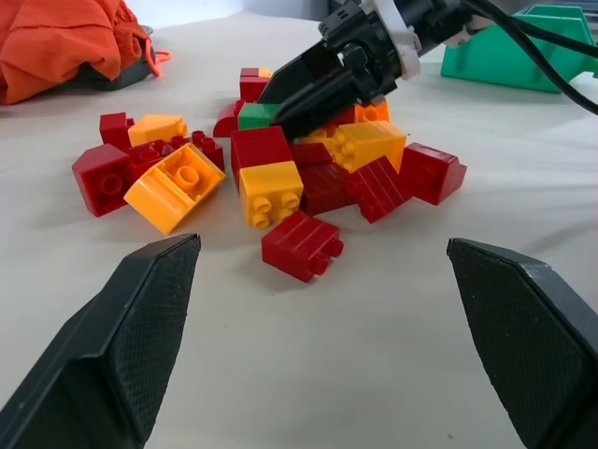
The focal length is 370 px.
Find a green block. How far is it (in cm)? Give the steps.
Position in the image: (254, 116)
Edges: (238, 115), (273, 115)
Size in the image = 273 − 238 = 35 px
Physical size ≈ 2.6 cm
Distance = focal length × physical size / size in the image = 370 × 2.6 / 35 = 27.5 cm
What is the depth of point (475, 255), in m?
0.090
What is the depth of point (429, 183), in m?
0.240
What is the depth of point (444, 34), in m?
0.235
